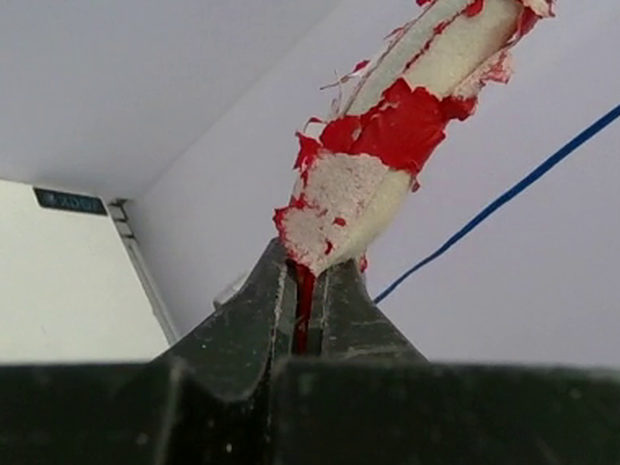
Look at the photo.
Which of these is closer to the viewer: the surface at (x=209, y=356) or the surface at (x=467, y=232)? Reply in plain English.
The surface at (x=209, y=356) is in front.
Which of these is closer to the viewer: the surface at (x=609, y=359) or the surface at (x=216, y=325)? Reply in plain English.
The surface at (x=216, y=325) is in front.
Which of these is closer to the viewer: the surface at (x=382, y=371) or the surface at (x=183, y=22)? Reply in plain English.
The surface at (x=382, y=371) is in front.
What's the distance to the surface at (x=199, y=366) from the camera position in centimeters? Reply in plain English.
Around 8.1 centimetres.
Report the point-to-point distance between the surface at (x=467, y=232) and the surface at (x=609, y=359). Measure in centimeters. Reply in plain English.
Looks like 19.8 centimetres.
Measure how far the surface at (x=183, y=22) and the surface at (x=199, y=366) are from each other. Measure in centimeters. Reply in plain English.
Roughly 70.7 centimetres in a straight line.
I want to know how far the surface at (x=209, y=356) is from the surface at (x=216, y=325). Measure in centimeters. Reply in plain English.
1.2 centimetres or so.
